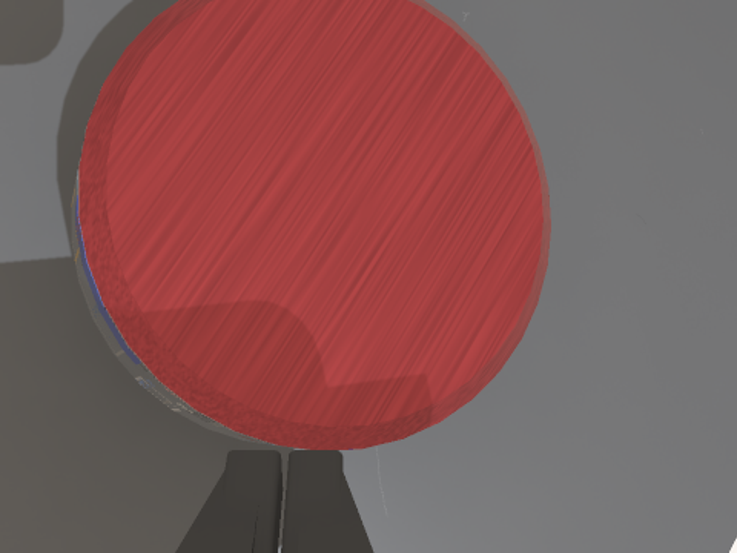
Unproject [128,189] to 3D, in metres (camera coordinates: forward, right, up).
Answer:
(0.145, -0.038, 0.014)

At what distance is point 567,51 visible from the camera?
0.219 metres

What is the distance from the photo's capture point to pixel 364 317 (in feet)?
0.510

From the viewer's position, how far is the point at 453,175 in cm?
16.5

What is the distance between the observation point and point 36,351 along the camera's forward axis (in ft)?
0.557

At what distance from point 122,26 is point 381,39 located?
2.19 inches

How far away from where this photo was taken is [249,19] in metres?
0.155

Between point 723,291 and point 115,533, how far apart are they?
148 millimetres

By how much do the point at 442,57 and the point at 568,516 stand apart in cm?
10.2

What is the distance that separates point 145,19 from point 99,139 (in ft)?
0.162

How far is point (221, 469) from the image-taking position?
179 millimetres

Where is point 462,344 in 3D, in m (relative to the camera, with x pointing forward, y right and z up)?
(0.161, 0.016, -0.012)

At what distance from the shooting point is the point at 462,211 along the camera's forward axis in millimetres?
164

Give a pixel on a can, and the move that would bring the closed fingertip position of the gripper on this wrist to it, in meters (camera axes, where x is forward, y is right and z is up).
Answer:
[310,218], offset (0.045, 0.000, 0.032)

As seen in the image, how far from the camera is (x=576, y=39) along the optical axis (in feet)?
0.722
